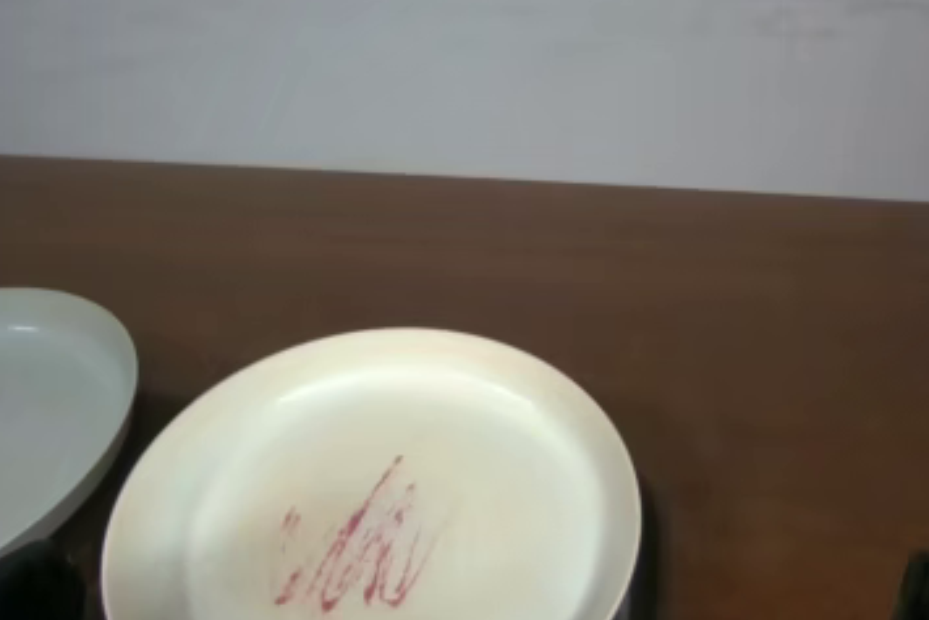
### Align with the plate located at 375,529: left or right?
Left

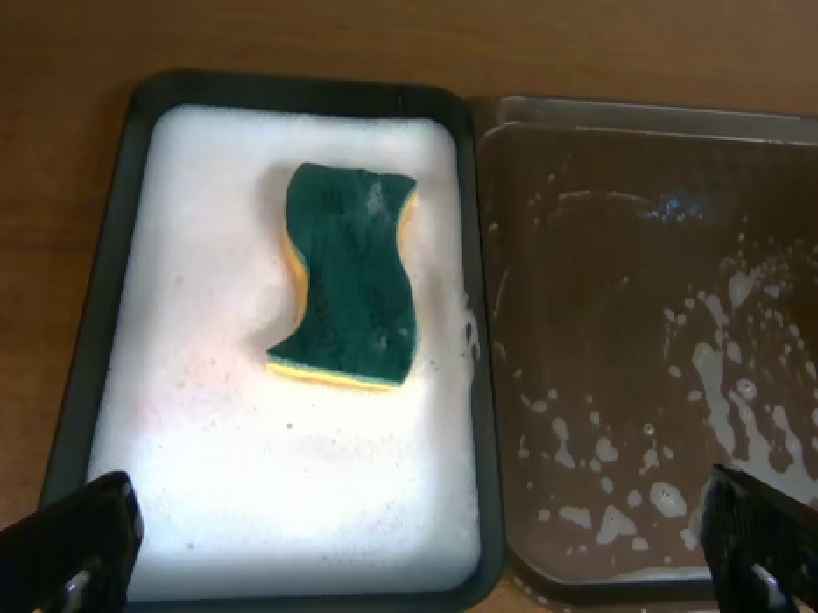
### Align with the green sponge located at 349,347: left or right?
Left

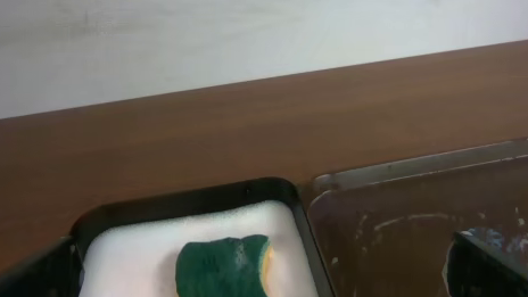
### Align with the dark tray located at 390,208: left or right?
Right

